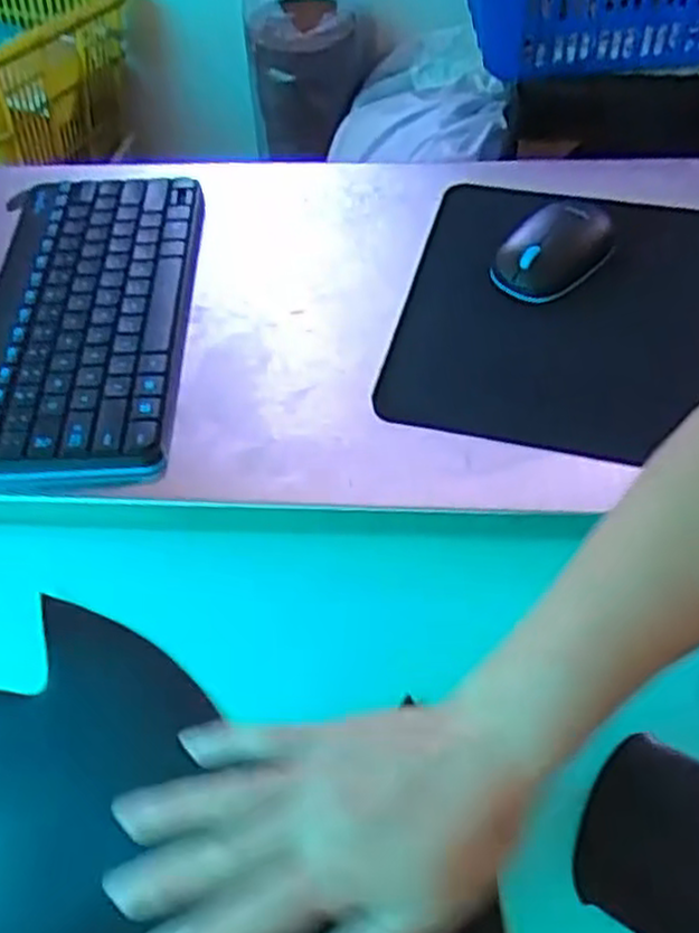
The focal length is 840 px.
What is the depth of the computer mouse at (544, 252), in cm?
58.7
